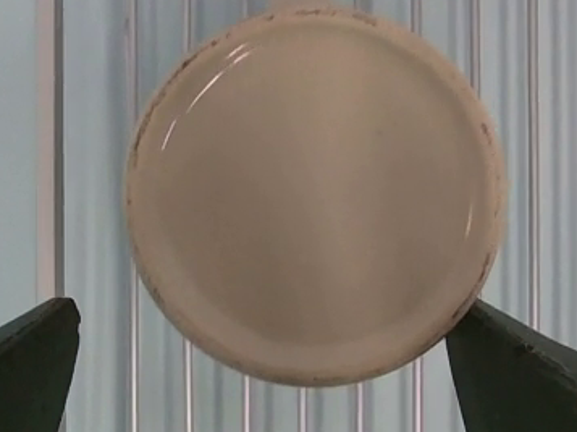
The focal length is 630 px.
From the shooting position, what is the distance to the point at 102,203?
0.995 feet

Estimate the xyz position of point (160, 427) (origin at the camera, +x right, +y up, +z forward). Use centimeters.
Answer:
(-6.2, -10.3, 30.0)

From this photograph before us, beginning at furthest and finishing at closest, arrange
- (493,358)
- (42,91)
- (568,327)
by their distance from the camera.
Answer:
1. (568,327)
2. (42,91)
3. (493,358)

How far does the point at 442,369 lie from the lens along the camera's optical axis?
0.298 meters

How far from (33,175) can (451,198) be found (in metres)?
0.241

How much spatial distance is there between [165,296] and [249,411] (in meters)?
0.195

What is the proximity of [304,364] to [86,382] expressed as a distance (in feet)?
0.703

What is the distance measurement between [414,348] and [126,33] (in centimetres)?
23.7

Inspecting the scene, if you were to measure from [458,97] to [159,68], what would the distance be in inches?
8.26

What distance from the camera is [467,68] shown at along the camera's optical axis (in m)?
0.301

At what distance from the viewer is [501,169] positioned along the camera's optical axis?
0.124m

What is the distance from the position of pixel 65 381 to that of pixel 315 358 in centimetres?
5.9

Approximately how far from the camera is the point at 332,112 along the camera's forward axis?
12.1 cm

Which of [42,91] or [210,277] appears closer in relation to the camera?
[210,277]

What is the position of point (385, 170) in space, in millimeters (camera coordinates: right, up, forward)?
(18, 8, 121)

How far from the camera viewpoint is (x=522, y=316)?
0.298m

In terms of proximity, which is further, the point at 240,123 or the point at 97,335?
the point at 97,335

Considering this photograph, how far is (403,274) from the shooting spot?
121mm

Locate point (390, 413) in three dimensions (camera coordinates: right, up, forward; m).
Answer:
(0.048, -0.094, 0.298)

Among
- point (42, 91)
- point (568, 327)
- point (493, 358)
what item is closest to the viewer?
point (493, 358)

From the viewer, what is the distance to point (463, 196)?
0.122 metres

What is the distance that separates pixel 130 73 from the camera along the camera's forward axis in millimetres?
302

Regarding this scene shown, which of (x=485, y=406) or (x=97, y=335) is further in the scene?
(x=97, y=335)
